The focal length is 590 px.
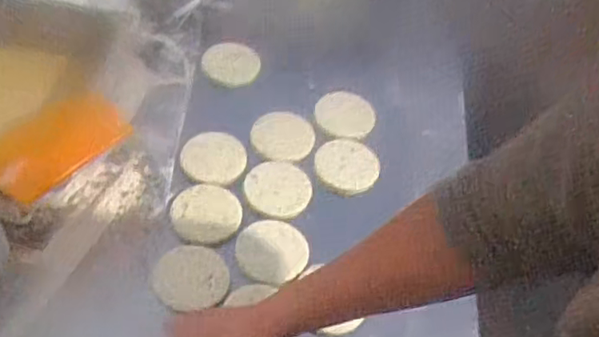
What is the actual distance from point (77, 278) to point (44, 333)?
9.1cm

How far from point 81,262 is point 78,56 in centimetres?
36.4

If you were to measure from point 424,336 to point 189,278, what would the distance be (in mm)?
321

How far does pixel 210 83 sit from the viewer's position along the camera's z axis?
1.008 m

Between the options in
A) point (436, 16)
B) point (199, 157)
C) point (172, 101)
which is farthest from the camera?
point (436, 16)

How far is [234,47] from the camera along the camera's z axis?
3.443 feet

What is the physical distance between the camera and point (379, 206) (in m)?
0.895

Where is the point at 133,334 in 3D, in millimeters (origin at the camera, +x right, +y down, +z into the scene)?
(-204, 204, 705)

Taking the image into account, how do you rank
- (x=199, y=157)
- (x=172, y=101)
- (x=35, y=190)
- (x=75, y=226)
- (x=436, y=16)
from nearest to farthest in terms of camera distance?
(x=35, y=190) → (x=75, y=226) → (x=199, y=157) → (x=172, y=101) → (x=436, y=16)

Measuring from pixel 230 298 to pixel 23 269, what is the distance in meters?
0.270

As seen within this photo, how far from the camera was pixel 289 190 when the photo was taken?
0.857 meters

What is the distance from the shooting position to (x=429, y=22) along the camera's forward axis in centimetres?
108.5

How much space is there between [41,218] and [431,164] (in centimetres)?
58.4

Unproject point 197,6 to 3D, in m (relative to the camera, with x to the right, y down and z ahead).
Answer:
(-0.191, -0.302, 1.128)

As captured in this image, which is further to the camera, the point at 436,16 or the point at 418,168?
the point at 436,16

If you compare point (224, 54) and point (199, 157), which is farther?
point (224, 54)

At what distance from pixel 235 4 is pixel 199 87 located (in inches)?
10.72

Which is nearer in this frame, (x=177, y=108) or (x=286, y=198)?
(x=286, y=198)

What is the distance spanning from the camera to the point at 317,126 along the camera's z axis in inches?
37.20

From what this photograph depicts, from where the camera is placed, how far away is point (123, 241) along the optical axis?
777 millimetres

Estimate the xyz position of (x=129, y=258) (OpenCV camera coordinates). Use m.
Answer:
(-0.225, 0.120, 0.765)

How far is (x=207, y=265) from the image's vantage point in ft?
2.506

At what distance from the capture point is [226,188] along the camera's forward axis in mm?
843
